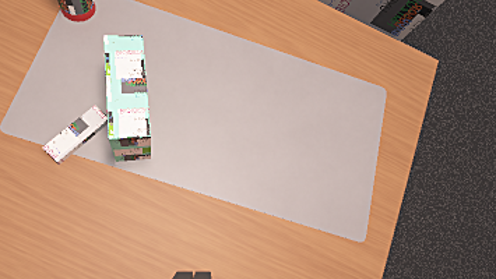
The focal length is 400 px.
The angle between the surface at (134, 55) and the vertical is 90 deg.
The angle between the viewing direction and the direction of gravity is 22 deg.
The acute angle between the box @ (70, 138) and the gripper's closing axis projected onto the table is 48 deg.
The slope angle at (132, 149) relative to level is 90 deg.
